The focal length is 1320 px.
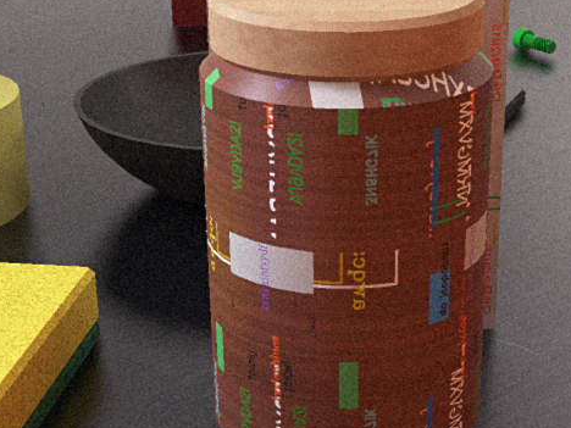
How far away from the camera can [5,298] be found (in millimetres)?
421

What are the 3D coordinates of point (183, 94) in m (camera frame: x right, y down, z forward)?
(-0.049, -0.057, 0.636)

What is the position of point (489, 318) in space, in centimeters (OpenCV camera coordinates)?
(7.0, 3.6, 44.8)

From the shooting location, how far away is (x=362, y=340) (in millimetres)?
342

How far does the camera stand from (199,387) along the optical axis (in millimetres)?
417

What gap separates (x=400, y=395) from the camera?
1.148ft

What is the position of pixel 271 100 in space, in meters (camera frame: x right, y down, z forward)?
(-0.003, -0.028, 0.324)

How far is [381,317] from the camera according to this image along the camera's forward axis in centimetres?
34.0

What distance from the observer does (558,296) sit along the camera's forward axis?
0.474 meters

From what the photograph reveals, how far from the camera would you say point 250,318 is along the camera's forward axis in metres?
0.351

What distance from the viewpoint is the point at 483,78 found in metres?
0.339

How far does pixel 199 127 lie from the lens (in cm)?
63.1
